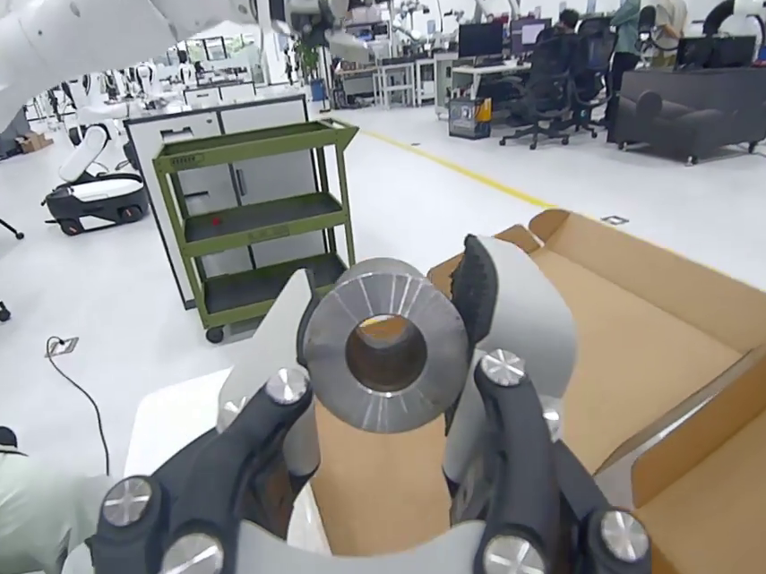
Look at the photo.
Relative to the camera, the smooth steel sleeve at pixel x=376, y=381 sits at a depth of 11 centimetres.
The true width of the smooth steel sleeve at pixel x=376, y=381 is 4 centimetres.
